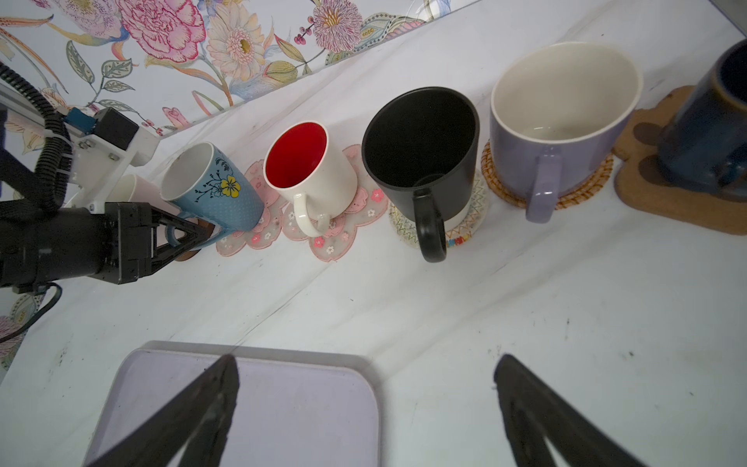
1. Which way must you shift to be aligned with the black mug at column 418, row 151: left or right? Use a full sentence.
To reach the black mug at column 418, row 151, the hand has to go right.
2. Which way must you shift to be aligned with the lavender mug at column 564, row 98: left or right? Use a full sentence.
To reach the lavender mug at column 564, row 98, the hand has to go right.
3. Which way must you shift to be aligned with the red-inside cup at column 297, row 153: left or right? Use a full sentence.
To reach the red-inside cup at column 297, row 153, the hand has to go left.
4. The black mug at column 418, row 151: how far in front of the fingers, along the direction the hand points? Use a full sentence.
For the fingertips to be even with the black mug at column 418, row 151, the arm must advance 19.8 centimeters.
5. Vertical offset of the red-inside cup at column 297, row 153 w.r.t. gripper axis, gripper frame. Use a full sentence.
From the hand camera's perspective, the red-inside cup at column 297, row 153 is offset from the gripper centerline by 1.3 centimeters up.
6. how much distance between gripper fingers and the bare pink flower coaster at column 367, row 208
Reply in plain English.
Straight-line range from the fingertips to the bare pink flower coaster at column 367, row 208: 23.5 centimeters.
7. The black mug at column 418, row 151 - up or down from the gripper axis in the wrist image? Use a full sentence.
Judging by the wrist camera, the tool tip reaches alignment with the black mug at column 418, row 151 by moving up.
